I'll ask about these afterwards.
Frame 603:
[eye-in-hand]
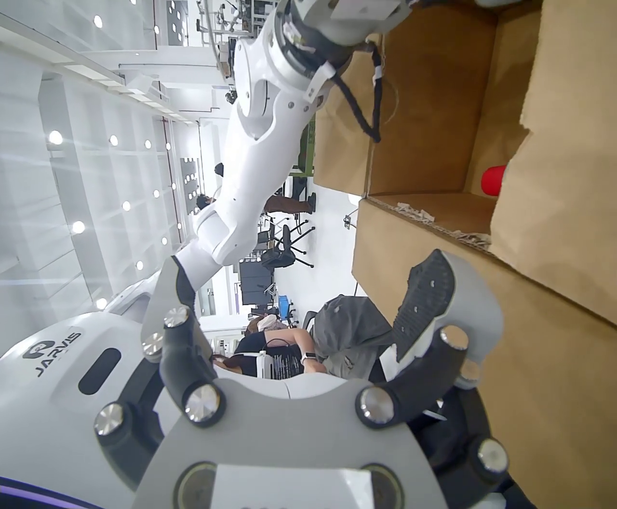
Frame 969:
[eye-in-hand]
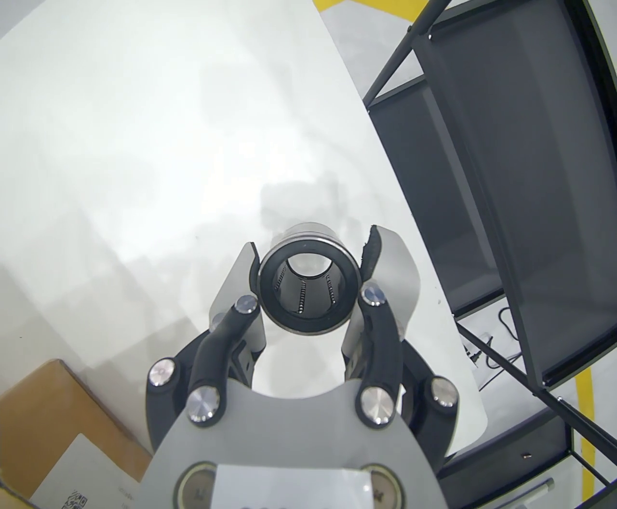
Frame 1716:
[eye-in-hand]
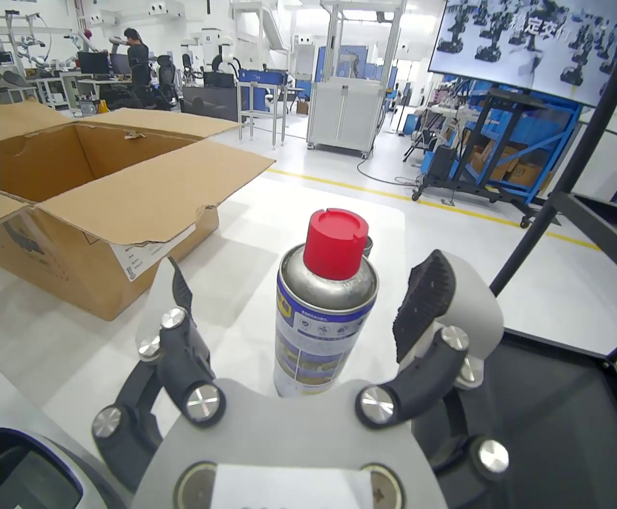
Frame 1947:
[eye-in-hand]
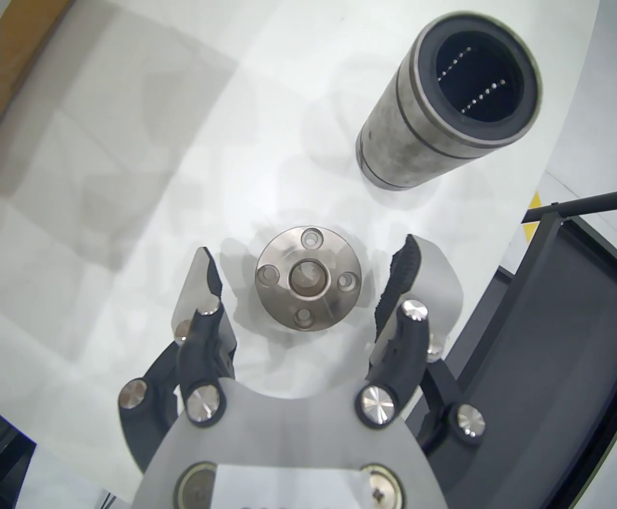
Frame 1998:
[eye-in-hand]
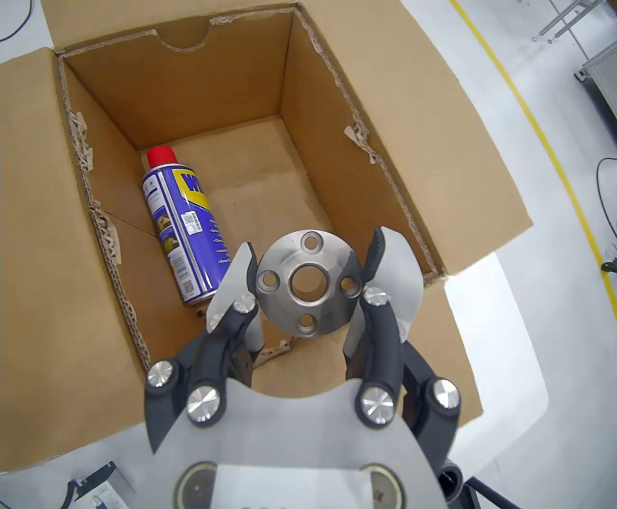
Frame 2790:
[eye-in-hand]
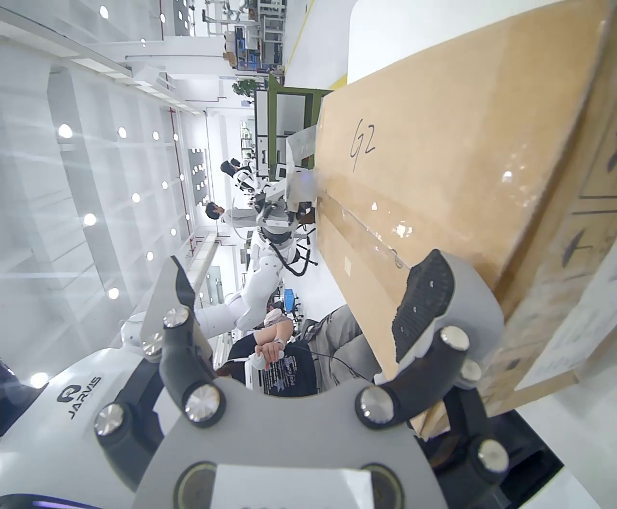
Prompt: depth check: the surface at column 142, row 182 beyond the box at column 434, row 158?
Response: Yes.

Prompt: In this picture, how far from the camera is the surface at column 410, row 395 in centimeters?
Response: 6 centimetres.

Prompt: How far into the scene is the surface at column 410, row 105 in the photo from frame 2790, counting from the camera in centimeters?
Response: 13 centimetres.

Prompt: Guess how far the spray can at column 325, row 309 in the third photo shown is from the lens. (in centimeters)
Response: 12 centimetres.

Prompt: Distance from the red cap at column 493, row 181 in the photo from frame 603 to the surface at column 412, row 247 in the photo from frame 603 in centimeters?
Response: 12 centimetres.

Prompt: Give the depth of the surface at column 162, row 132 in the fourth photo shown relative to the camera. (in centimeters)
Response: 14 centimetres.

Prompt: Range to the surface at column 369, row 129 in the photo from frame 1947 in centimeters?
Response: 11 centimetres.

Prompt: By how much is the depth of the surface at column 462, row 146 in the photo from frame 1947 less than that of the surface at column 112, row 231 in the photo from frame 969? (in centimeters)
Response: 10 centimetres.

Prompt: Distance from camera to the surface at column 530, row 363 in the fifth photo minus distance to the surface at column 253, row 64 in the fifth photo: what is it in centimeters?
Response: 11 centimetres.

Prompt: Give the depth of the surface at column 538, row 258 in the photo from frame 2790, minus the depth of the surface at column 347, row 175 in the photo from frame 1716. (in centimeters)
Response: -265 centimetres.

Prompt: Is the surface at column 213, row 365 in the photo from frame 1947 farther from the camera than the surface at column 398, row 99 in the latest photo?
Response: No.

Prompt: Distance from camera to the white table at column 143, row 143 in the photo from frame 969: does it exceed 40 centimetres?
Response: No.

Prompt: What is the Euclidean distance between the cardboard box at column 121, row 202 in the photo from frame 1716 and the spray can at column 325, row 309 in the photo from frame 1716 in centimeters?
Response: 20 centimetres.

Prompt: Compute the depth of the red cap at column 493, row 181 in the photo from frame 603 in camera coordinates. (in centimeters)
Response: 23 centimetres.

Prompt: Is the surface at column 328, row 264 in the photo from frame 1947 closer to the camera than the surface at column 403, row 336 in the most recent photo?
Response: No.

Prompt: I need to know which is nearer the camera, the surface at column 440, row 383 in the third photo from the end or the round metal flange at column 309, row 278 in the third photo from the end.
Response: The surface at column 440, row 383 in the third photo from the end.

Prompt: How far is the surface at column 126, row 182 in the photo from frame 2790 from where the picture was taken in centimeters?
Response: 481 centimetres.

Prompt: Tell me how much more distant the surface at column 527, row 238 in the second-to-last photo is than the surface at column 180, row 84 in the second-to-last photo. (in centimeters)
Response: 105 centimetres.

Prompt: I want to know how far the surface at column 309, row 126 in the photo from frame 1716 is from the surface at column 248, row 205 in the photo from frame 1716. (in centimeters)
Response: 336 centimetres.

